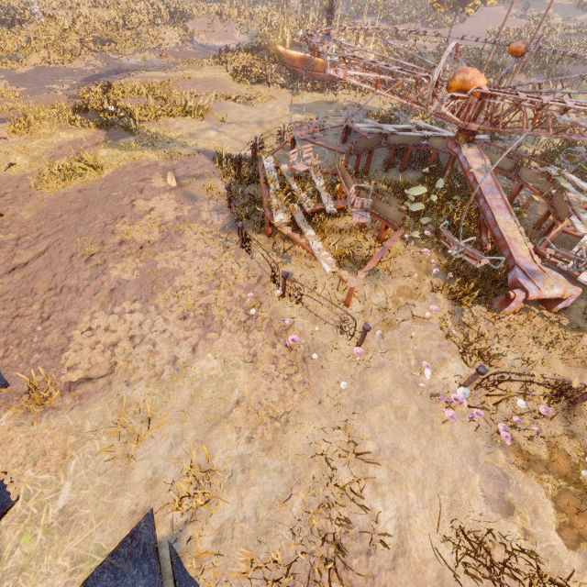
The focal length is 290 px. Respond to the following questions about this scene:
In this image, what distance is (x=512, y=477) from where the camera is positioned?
14.7 ft

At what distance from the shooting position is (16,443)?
454 centimetres

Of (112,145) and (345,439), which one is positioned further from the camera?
(112,145)

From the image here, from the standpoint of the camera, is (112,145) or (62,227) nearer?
(62,227)

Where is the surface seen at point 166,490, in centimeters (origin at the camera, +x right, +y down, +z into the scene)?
(-185, 287, 429)

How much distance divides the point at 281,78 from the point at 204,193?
57.9 feet

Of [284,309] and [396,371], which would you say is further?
[284,309]

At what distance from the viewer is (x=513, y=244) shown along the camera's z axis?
721 cm

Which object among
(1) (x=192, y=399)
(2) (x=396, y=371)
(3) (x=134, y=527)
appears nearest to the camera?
(3) (x=134, y=527)

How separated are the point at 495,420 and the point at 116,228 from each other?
9.45m

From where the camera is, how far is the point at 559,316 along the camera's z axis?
6871 mm

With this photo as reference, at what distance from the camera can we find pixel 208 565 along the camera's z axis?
12.5 feet

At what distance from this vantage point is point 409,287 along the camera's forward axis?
721 centimetres

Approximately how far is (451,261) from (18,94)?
22959mm

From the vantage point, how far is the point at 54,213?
860 cm

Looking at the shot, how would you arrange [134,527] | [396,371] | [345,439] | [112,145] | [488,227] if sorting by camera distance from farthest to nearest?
[112,145]
[488,227]
[396,371]
[345,439]
[134,527]

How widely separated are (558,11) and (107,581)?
6153 centimetres

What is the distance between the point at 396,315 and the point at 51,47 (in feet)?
103

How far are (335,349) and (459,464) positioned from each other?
2.60 m

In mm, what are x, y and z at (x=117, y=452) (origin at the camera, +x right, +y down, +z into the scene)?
(-2733, 2476, 4566)

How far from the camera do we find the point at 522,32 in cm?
3158

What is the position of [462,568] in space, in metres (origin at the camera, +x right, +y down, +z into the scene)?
(2.20, 3.57, 3.81)

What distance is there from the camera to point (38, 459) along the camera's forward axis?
443 centimetres
